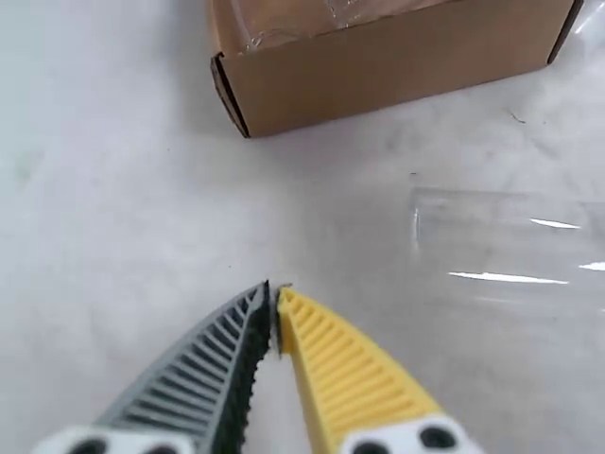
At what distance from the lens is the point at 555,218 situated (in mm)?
169

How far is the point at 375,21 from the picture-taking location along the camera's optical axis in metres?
0.168

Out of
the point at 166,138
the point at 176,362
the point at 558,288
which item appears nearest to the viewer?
the point at 176,362

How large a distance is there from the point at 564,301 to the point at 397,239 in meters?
0.063

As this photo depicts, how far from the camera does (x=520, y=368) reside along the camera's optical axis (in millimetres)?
149

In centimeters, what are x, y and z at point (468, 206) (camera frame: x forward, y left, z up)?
(17.7, -6.8, 0.9)

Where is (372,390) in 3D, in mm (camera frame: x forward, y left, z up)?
(93, -15, -35)

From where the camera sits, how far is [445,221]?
0.578 ft

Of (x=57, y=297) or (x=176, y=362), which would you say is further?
(x=57, y=297)

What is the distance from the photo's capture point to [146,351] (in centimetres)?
17.6

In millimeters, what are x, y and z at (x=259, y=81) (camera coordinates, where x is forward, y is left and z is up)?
(182, 19, 63)

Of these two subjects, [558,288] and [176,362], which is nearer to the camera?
[176,362]

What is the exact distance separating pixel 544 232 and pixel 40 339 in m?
0.215

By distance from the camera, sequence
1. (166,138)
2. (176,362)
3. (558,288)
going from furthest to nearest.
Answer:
(166,138) → (558,288) → (176,362)

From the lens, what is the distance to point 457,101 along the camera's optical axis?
0.197 metres

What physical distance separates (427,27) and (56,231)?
0.196 m

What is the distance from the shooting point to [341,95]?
0.198 metres

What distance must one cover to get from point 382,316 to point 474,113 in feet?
0.338

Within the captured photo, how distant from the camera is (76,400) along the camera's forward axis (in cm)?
17.1

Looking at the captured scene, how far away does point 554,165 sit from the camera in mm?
178

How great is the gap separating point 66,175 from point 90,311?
0.080 m
